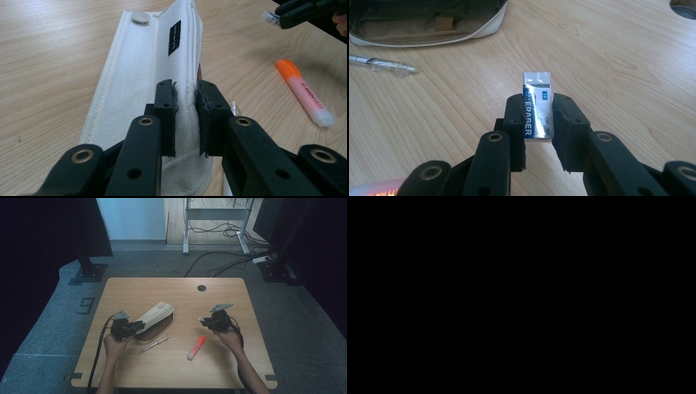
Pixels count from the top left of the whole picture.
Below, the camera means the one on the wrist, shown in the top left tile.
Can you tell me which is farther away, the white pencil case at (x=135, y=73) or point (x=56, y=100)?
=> The white pencil case at (x=135, y=73).
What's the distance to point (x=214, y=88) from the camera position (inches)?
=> 4.1 inches.
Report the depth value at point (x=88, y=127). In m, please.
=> 0.165 metres.
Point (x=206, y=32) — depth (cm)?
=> 31.3 centimetres.
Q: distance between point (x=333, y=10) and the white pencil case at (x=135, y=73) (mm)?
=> 276 millimetres.
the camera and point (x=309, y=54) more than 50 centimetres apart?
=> No.
